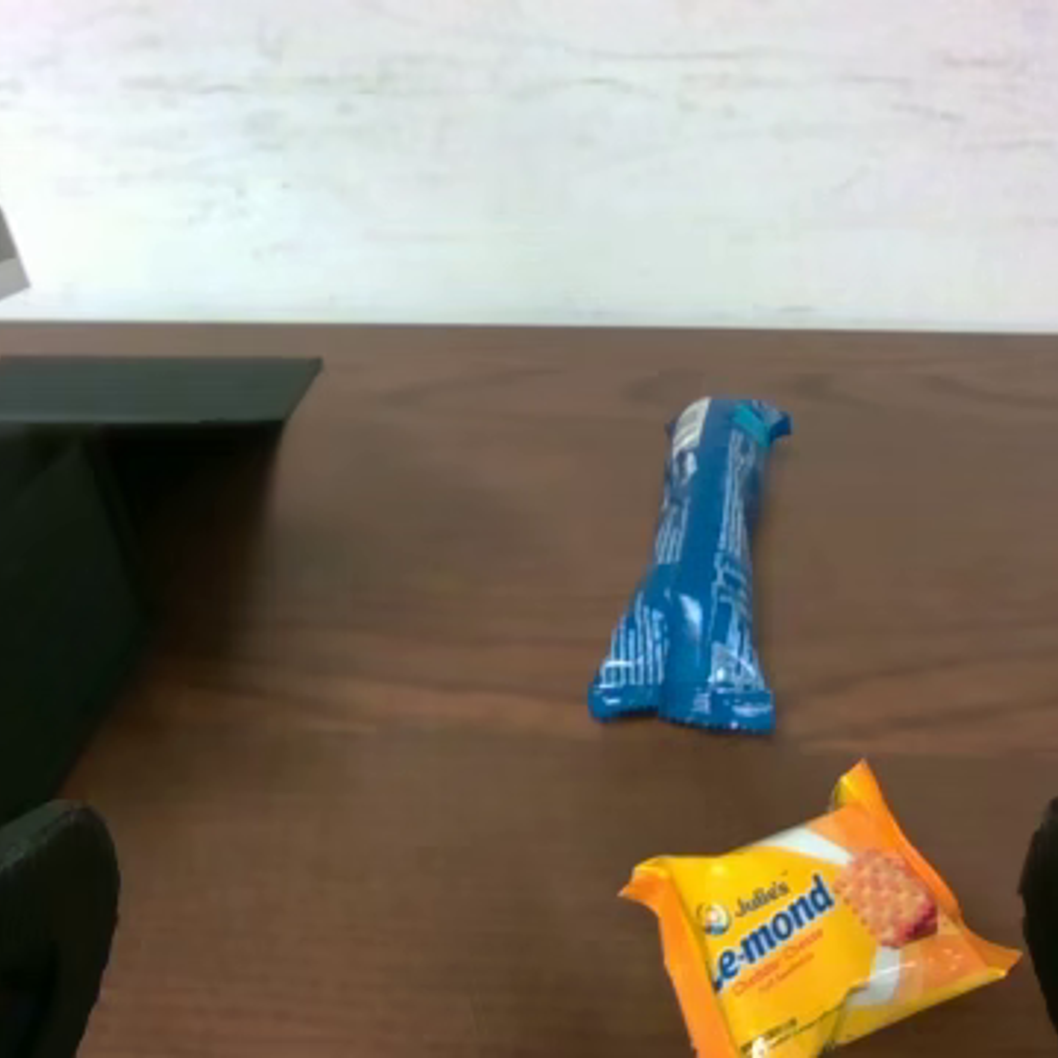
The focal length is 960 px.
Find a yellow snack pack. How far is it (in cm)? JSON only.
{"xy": [821, 941], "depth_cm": 23.1}
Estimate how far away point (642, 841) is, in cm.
27.8
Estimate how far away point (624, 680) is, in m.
0.314
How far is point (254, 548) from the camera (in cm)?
40.6
